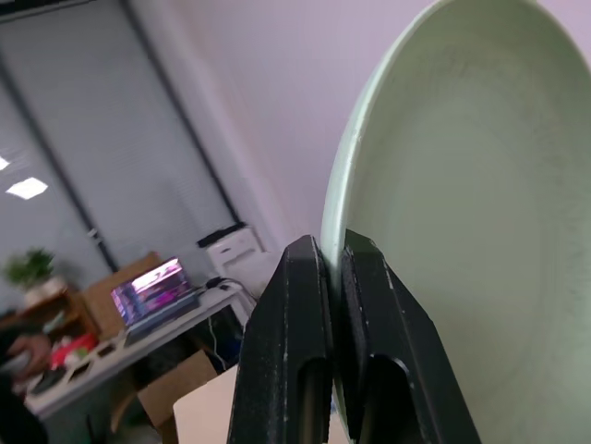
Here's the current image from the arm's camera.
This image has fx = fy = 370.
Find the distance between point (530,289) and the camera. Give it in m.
around 0.159 m
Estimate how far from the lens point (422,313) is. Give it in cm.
around 6.7 cm
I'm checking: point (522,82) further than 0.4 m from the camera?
no
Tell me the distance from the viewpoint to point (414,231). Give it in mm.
around 122 mm
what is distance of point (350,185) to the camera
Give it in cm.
around 8.2 cm
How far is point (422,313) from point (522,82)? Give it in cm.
around 13.2 cm
